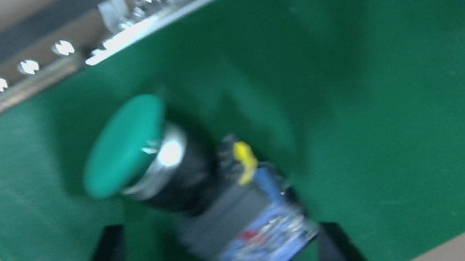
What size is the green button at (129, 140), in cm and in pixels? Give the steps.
Physical size ≈ 4.3 cm
Edges: (92, 196), (159, 98)
Size in the image = sqrt((159 - 92)^2 + (196 - 98)^2) = 119 px
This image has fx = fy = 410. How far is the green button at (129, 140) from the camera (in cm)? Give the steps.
Depth = focal length * physical size / size in the image = 410 * 4.3 / 119 = 14.8 cm
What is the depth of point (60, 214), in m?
0.162
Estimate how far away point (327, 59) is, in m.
0.158
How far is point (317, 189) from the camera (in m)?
0.174
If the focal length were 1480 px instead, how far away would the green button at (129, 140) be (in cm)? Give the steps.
Depth = focal length * physical size / size in the image = 1480 * 4.3 / 119 = 53.5 cm
